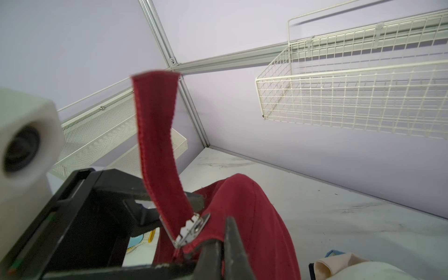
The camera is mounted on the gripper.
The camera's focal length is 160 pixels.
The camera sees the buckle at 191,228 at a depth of 8 cm.
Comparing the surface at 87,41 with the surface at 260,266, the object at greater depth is the surface at 87,41.
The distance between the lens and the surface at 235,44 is 44 cm.
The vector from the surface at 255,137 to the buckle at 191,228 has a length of 55 cm.
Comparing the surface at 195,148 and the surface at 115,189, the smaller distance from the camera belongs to the surface at 115,189.
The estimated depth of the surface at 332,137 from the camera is 42 cm.
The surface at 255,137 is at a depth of 61 cm.
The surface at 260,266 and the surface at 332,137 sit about 43 cm from each other.
